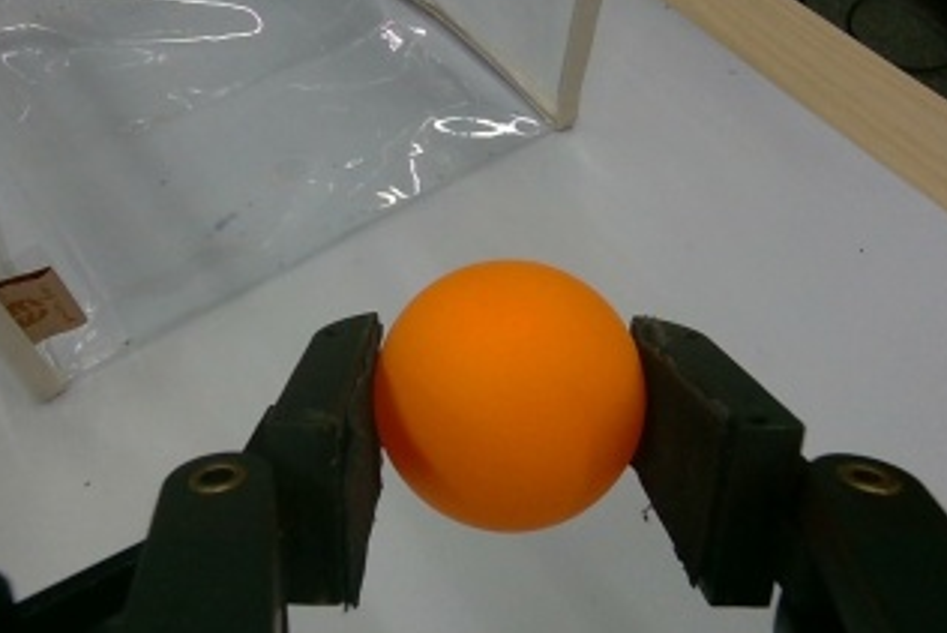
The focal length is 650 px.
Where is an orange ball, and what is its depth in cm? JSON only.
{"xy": [507, 382], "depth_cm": 7.8}
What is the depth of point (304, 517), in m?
0.072
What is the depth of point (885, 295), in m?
0.264
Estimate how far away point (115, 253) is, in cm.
26.3
